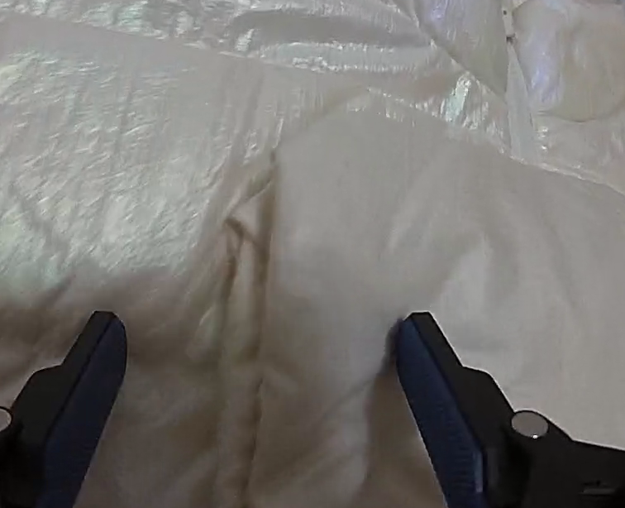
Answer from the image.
which is deeper point (40, 269) or point (418, 175)
Answer in a sentence.
=> Point (418, 175) is further.
Tell me how far into the scene point (270, 370) sits, measured from the camera. Use metres. Answer in a sentence.
=> I'd say 0.119 m.
Point (514, 323): more than 0.2 m from the lens or not? Yes or no?
=> no
Which sits in front relative to the camera, point (417, 133) or point (354, 320)? Answer in a sentence.
=> I'd say point (354, 320).
